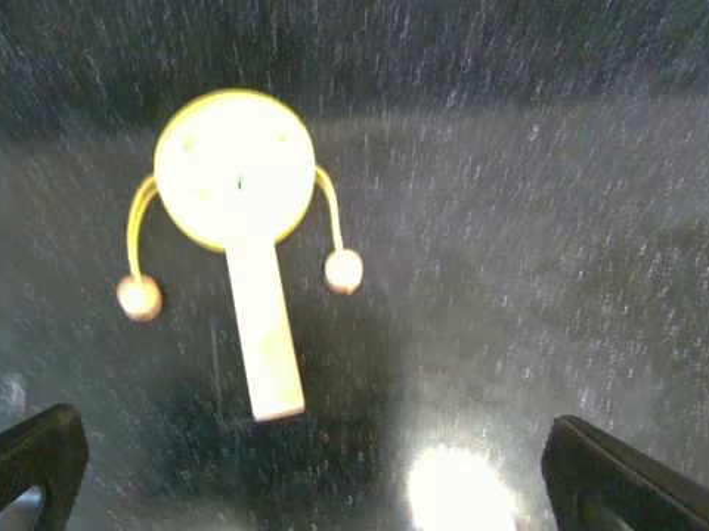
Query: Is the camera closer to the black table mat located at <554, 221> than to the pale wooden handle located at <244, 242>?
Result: nope
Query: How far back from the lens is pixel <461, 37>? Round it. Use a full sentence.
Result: The camera is separated from pixel <461, 37> by 7 in.
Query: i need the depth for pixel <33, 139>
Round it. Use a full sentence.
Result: Seen from the camera, pixel <33, 139> lies at a depth of 6 in.
